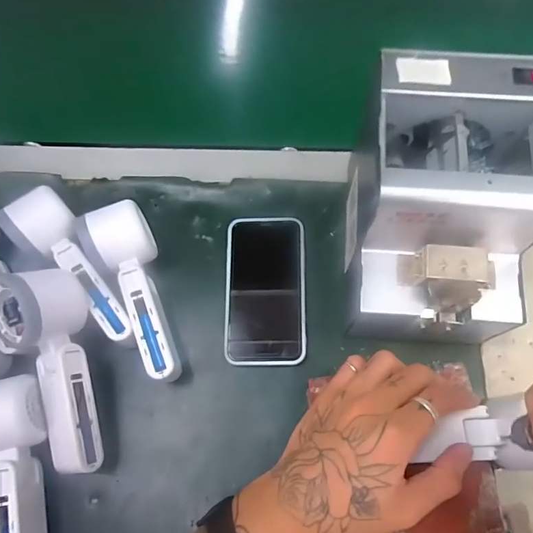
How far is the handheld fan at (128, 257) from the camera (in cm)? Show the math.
Edges: (98, 208), (180, 374)
Actual span ~ 16.5 cm
Span in the image = sqrt((180 - 98)**2 + (374 - 208)**2) = 185 px
Focal length ~ 410 px
Distance from the camera = focal length * actual span / span in the image = 410 * 16.5 / 185 = 36.6 cm
